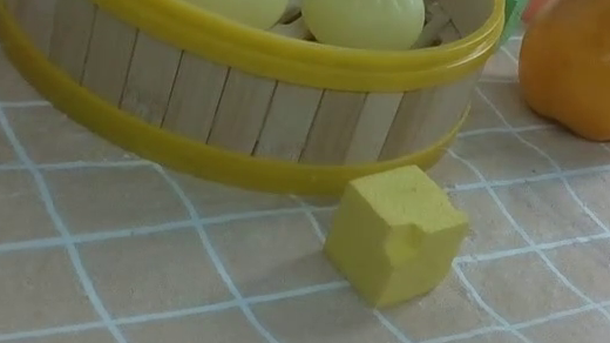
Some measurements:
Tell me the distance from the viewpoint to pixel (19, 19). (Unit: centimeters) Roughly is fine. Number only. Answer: 43
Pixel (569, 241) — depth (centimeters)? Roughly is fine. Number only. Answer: 45
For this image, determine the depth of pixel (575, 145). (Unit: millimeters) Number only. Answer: 523
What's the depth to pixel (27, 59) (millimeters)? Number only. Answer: 427
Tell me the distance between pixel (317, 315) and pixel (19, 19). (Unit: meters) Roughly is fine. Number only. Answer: 0.17
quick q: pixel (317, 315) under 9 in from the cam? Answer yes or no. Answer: no
